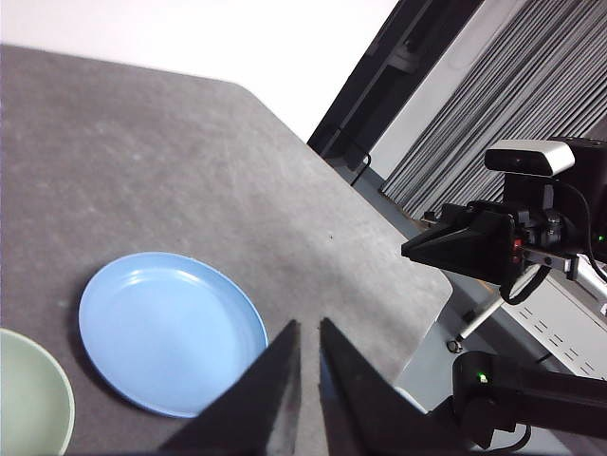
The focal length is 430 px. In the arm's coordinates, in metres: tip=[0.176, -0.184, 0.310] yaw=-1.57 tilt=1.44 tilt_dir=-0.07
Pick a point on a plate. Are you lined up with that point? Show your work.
Plate: pixel (170, 328)
Spot straight below the gripper: below the image
Gap right in the image ≈ -0.020 m
Gap up in the image ≈ 0.256 m
Image right, in the arm's axes = (cos(yaw), sin(yaw)) = (cos(-1.57), sin(-1.57)) = (0.001, -1.000)
Image up, in the arm's axes = (-sin(yaw), cos(yaw)) = (1.000, 0.001)
Move = gap right * image right + gap up * image up = -0.020 * (0.001, -1.000) + 0.256 * (1.000, 0.001) = (0.256, 0.020) m
New position = tip + move = (0.176, -0.184) + (0.256, 0.020) = (0.432, -0.164) m
Length of the move = sqrt(0.256^2 + 0.020^2) = 0.257 m
Lined up (within 0.02 m)? 0.257 >= 0.02, so no
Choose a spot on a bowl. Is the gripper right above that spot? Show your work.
Bowl: pixel (28, 398)
Spot straight below the gripper: below the image
Gap right in the image ≈ -0.096 m
Gap up in the image ≈ 0.125 m
Image right, in the arm's axes = (cos(yaw), sin(yaw)) = (cos(-1.57), sin(-1.57)) = (0.001, -1.000)
Image up, in the arm's axes = (-sin(yaw), cos(yaw)) = (1.000, 0.001)
Move = gap right * image right + gap up * image up = -0.096 * (0.001, -1.000) + 0.125 * (1.000, 0.001) = (0.125, 0.096) m
New position = tip + move = (0.176, -0.184) + (0.125, 0.096) = (0.301, -0.088) m
Length of the move = sqrt(0.125^2 + 0.096^2) = 0.158 m
Lined up (within 0.02 m)? 0.158 >= 0.02, so no
